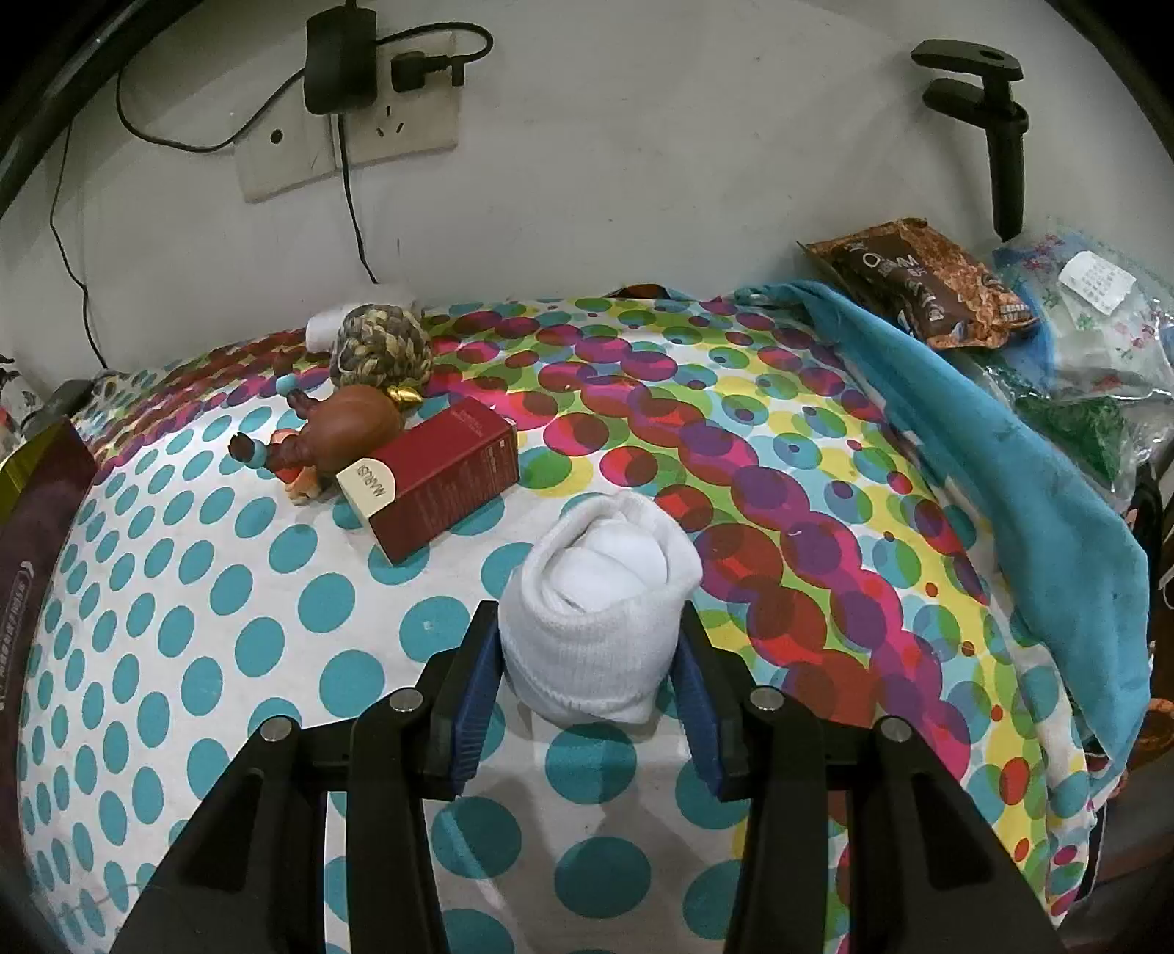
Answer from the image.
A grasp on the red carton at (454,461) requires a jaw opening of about 37 mm.
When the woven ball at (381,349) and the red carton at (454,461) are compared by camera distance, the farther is the woven ball.
